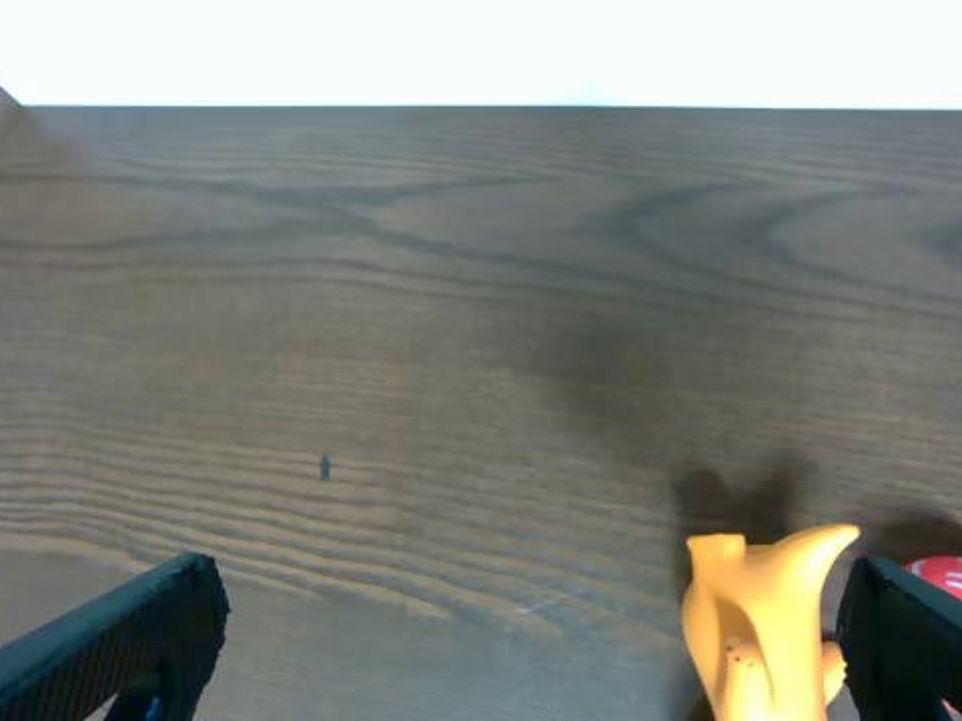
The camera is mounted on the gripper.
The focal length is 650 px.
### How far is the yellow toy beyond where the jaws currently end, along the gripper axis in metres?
roughly 0.106 m

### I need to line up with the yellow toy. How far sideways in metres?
right: 0.100 m

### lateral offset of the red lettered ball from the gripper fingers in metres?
right: 0.186 m

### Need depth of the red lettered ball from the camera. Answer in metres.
roughly 0.272 m

